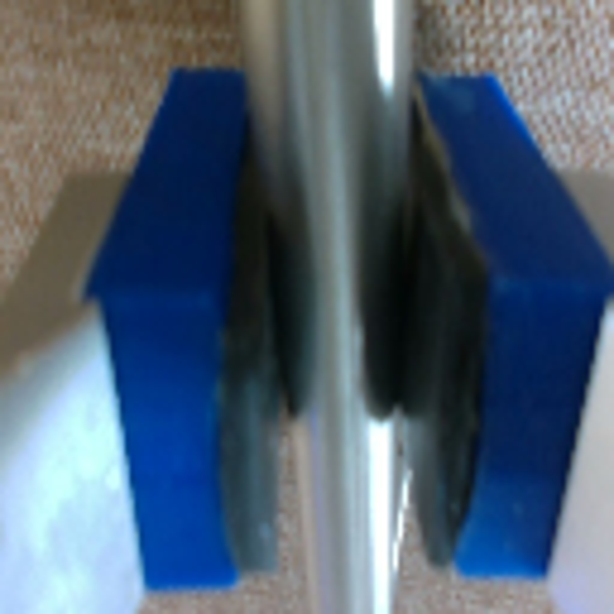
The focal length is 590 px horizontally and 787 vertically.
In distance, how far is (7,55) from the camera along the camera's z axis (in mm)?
96
